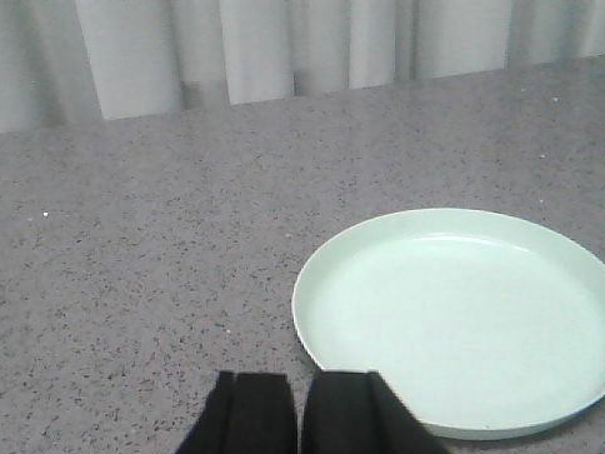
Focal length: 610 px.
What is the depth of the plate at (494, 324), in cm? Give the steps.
Physical size ≈ 18.3 cm
Opposite edges: (332, 238), (604, 395)
Size in pixels = √((604 − 332)² + (395 − 238)²) = 314 px
Distance = focal length × physical size ÷ size in pixels = 610 × 18.3 ÷ 314 = 35.6 cm
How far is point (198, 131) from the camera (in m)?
0.598
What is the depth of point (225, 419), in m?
0.097
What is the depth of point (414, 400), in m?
0.307
